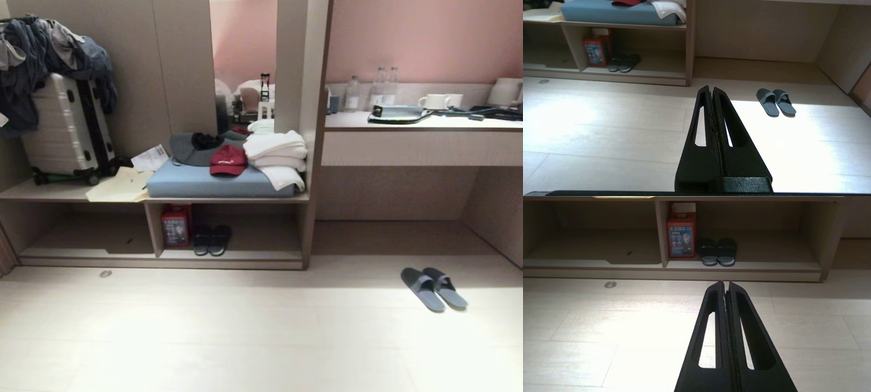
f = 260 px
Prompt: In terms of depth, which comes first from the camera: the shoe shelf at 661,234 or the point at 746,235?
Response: I'd say the shoe shelf at 661,234.

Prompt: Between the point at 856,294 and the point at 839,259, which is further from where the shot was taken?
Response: the point at 839,259

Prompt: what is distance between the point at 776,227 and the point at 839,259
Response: About 43 centimetres.

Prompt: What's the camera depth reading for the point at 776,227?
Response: Roughly 167 centimetres from the viewpoint.

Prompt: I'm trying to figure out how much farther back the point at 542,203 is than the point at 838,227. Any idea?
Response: Approximately 43 centimetres.

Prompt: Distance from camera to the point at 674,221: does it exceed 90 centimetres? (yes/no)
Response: Yes

